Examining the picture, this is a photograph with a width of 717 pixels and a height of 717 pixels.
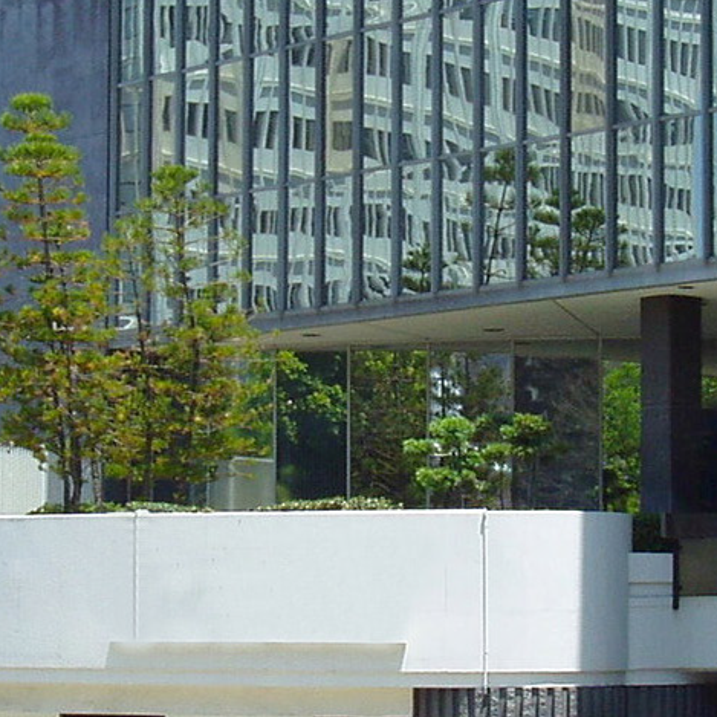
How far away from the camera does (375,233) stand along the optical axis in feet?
116

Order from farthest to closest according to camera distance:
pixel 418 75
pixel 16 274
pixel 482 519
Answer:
pixel 16 274 > pixel 418 75 > pixel 482 519

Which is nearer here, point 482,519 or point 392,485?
point 482,519

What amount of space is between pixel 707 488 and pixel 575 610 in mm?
4936

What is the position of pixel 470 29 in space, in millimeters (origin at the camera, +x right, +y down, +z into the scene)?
(1507, -4434, 33822)

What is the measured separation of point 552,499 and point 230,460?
5477 mm

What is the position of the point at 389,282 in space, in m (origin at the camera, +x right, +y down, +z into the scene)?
(0.43, -1.06, 34.99)

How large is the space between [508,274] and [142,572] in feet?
23.0

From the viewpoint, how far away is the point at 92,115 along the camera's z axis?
4038 cm

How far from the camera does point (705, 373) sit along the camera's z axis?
3499cm

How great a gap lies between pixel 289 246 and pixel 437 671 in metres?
10.4

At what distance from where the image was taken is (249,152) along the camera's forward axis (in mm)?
37624

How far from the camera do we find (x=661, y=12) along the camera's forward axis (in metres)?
31.2

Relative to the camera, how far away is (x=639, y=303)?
32.6 m

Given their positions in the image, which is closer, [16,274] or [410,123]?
[410,123]

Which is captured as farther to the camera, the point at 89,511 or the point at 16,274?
the point at 16,274

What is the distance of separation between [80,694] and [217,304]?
7949 mm

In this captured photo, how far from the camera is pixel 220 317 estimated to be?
34.8 m

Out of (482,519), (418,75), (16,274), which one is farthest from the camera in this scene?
(16,274)

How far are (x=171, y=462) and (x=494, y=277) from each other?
546 centimetres

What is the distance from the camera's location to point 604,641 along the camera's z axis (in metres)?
29.0

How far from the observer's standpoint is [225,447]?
116ft

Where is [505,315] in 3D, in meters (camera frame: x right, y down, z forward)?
(2.00, -0.58, 34.28)
